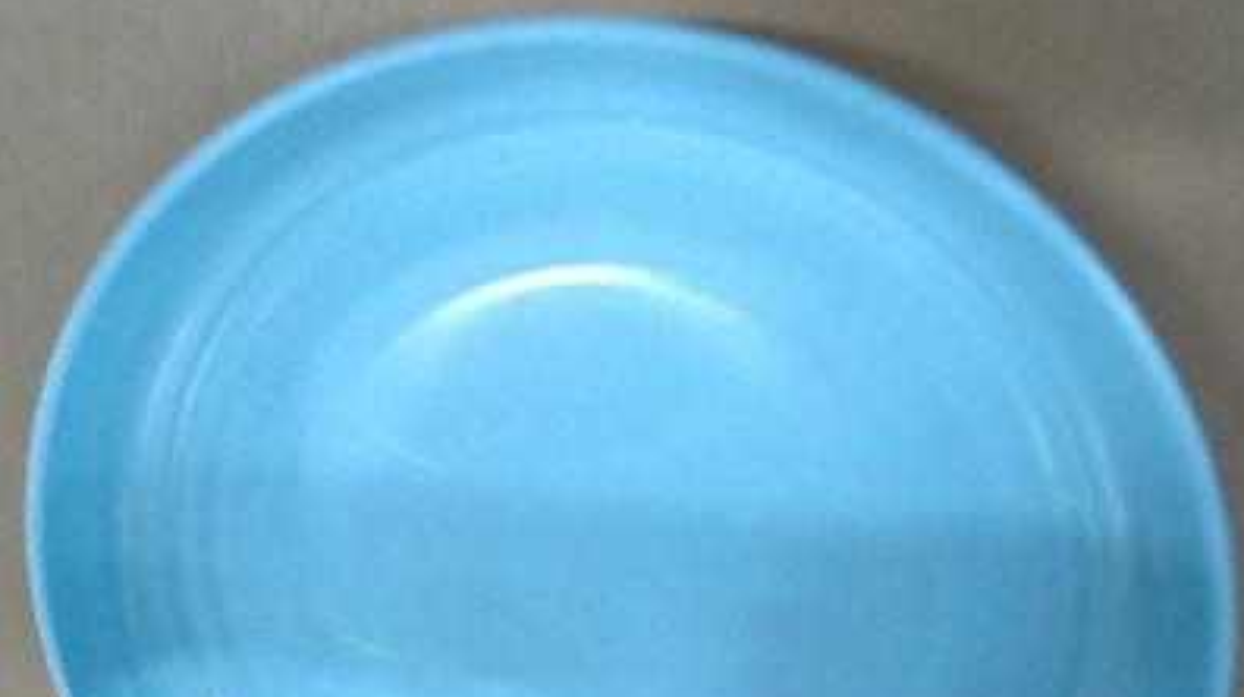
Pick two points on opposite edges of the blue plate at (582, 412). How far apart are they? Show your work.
True span ~ 18.9 cm
Opposite edges: (36, 437), (1231, 553)
Span in the image = sqrt((1231 - 36)**2 + (553 - 437)**2) = 1201 px
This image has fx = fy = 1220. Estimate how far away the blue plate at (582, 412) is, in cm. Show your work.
Distance from the camera = focal length * true span / span in the image = 1220 * 18.9 / 1201 = 19.2 cm
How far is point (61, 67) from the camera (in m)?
0.21
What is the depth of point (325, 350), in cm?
21.0
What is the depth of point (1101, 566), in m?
0.19
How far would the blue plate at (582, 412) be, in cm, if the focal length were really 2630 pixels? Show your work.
Distance from the camera = focal length * true span / span in the image = 2630 * 18.9 / 1201 = 41.4 cm
